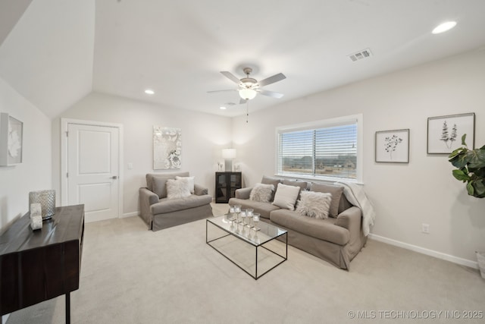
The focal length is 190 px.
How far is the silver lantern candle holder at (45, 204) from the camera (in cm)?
194.9
